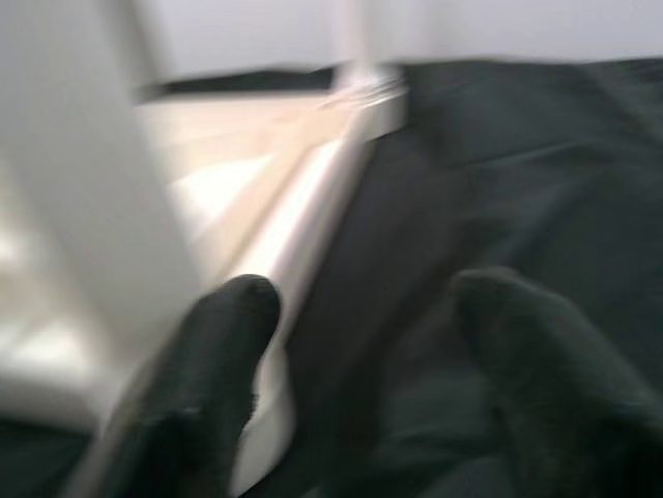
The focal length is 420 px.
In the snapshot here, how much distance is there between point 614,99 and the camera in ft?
1.23

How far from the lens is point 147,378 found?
0.06 m

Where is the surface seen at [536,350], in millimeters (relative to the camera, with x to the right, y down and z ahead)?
(34, 17, 69)

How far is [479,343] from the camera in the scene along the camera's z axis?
0.09 meters

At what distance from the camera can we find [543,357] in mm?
67

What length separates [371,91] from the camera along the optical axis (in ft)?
1.24

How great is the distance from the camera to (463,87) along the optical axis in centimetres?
41.2

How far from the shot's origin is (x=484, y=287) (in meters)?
0.09

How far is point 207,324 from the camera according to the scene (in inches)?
2.86

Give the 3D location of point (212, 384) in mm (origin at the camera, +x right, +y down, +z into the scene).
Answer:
(-18, 21, 63)

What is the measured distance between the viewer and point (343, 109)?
35.6 cm
